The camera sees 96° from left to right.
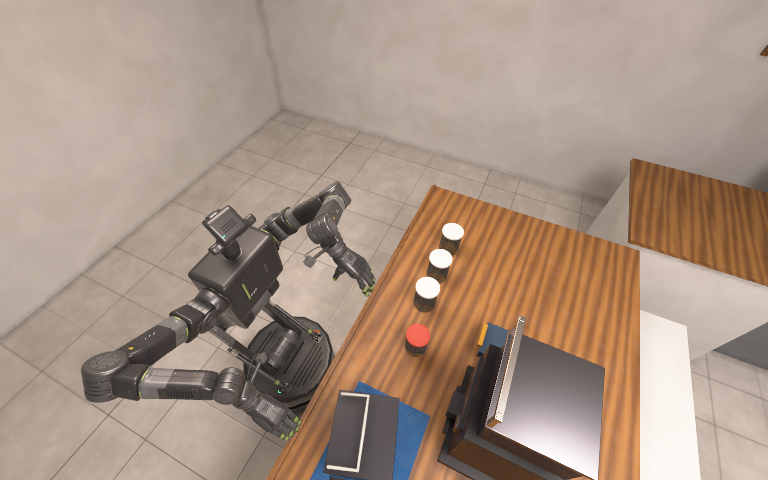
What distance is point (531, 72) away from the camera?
275.3 cm

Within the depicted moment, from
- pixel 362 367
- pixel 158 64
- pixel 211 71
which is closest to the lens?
pixel 362 367

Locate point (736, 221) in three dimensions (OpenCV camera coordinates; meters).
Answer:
(1.949, -0.102, 1.916)

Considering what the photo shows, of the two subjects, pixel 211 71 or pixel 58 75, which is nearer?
pixel 58 75

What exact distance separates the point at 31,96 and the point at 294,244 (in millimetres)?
1821

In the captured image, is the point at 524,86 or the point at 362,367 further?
the point at 524,86

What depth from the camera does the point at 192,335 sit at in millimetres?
1118

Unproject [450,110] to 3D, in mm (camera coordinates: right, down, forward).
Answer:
(630, -1226, 3281)

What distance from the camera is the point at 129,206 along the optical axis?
285.4cm

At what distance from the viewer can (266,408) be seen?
37.52 inches

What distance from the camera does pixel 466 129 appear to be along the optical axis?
3.35 m

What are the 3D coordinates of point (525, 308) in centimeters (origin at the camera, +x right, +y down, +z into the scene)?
(64.6, 31.2, 158.1)

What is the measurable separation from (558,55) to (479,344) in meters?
2.36

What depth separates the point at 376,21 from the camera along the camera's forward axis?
2989mm

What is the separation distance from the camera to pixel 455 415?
3.956 feet

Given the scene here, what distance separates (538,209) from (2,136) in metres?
3.84

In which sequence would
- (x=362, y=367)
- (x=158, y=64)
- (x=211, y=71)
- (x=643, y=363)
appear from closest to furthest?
(x=362, y=367) < (x=643, y=363) < (x=158, y=64) < (x=211, y=71)

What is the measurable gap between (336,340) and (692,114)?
3.01 metres

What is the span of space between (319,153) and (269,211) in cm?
91.9

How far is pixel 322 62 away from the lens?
3.51 meters

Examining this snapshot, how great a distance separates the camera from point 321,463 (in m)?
1.19

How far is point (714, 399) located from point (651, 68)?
221.7cm

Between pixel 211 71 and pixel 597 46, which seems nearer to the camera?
pixel 597 46
